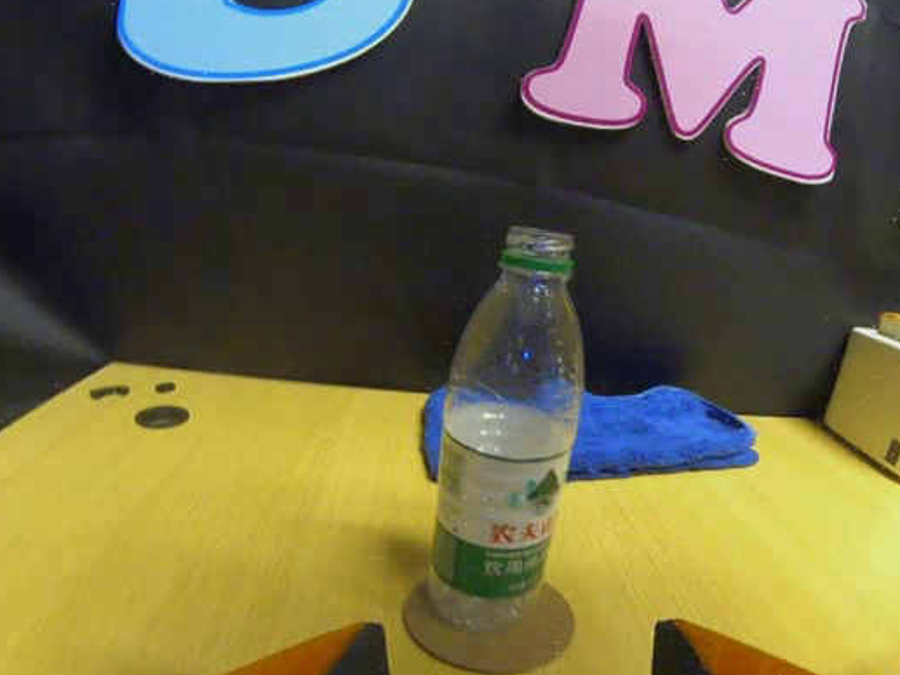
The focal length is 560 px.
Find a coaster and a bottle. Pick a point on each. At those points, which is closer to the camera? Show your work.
Coaster: pixel (503, 651), depth: about 24.8 cm
Bottle: pixel (519, 355), depth: about 21.3 cm
Depths: 21.3 < 24.8
Closer: bottle
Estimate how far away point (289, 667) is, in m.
0.10
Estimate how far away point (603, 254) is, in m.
0.58
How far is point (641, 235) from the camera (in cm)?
57.1
